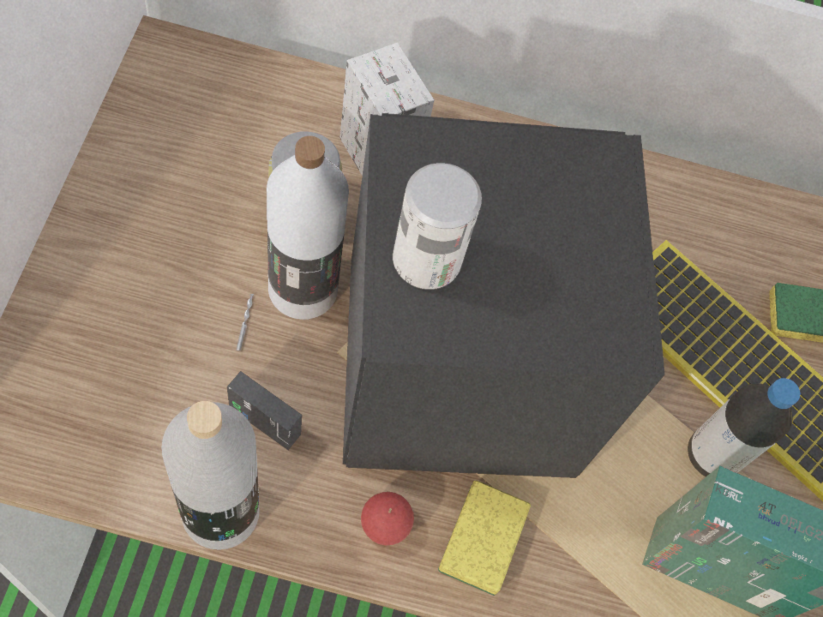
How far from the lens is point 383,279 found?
101.2 cm

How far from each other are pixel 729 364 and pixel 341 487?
20.34 inches

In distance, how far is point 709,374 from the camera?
134.8 cm

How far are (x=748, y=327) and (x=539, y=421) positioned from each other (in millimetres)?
422

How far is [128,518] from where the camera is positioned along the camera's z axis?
1204 mm

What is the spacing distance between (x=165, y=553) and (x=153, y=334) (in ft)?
2.854

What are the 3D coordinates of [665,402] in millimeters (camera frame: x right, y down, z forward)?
(319, 118, 1343)

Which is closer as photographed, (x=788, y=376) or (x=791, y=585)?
(x=791, y=585)

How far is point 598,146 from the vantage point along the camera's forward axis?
1109mm

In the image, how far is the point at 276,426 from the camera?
1.213m

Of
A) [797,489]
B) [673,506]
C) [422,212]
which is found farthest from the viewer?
[797,489]

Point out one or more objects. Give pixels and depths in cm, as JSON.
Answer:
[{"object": "sponge", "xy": [484, 537], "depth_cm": 121.0}]

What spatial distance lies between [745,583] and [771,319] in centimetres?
39.3

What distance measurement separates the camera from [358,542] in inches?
48.10

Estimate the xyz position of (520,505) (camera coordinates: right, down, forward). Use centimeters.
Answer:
(12.6, 22.7, 123.1)

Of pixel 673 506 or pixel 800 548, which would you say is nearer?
pixel 800 548

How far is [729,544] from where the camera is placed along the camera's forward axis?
3.580 feet

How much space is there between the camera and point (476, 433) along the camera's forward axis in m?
1.143
